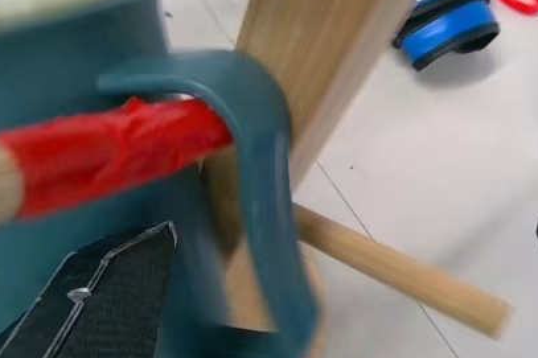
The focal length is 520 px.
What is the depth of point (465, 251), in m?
0.301
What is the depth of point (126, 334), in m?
0.077
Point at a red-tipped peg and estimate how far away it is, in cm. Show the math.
Pixel: (127, 145)
Opposite edges: (60, 118), (82, 202)
Size in pixels = sqrt((82 - 60)**2 + (202 - 118)**2) = 87 px
Real size ~ 1.2 cm
Depth = focal length * real size / size in pixels = 520 * 1.2 / 87 = 7.2 cm
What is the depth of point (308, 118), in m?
0.114
